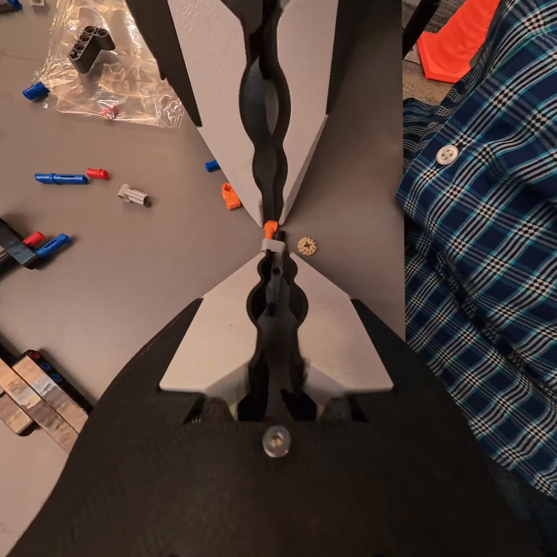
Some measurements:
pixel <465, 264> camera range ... 0.14 m.
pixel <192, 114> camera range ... 0.10 m.
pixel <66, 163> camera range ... 0.14 m.
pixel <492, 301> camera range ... 0.13 m.
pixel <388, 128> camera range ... 0.20 m.
